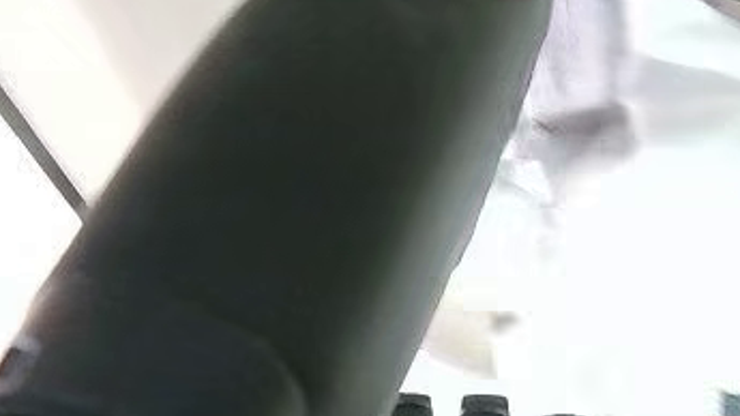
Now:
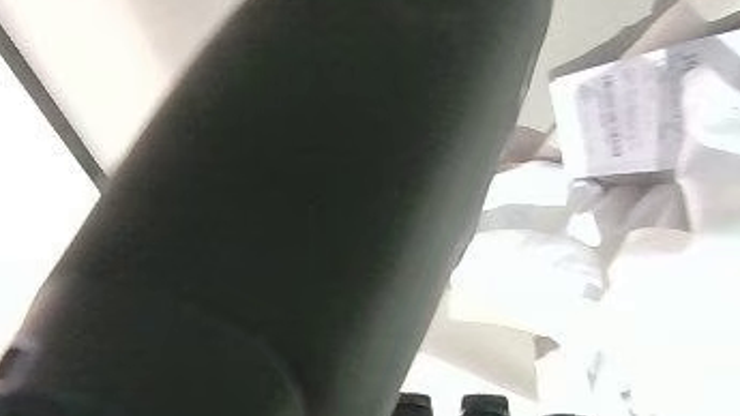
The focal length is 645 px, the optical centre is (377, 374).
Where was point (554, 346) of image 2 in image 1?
[511, 323]
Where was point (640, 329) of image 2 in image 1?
[587, 277]
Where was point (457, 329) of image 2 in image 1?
hidden
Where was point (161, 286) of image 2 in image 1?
on the gripper
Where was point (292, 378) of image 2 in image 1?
on the gripper
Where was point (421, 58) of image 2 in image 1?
on the gripper
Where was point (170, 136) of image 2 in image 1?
on the gripper
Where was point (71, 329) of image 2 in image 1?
on the gripper
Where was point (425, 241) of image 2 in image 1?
on the gripper
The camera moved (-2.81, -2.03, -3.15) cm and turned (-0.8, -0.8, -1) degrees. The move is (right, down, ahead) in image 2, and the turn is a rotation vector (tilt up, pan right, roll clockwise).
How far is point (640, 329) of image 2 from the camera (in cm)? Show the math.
Same point in image 1: (587, 277)
Lens distortion: small
Without the rotation = (587, 277) rotated by (0.8, 0.8, 1) degrees = (599, 271)
Shift in y = 271 - 329 = -58 px
Pixels from centre = 271 - 374 = -103 px
Depth = (focal length · move down - pixels from centre · move ahead) / shift = (645 · (-2.03) - (-103) · (-3.15)) / (-58) = (-1309.35 - 324.45) / (-58) = -1633.8 / (-58) = 28.2 cm
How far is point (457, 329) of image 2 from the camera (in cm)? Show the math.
Same point in image 1: hidden, so can't triangulate
Estimated depth ≈ 61.5 cm
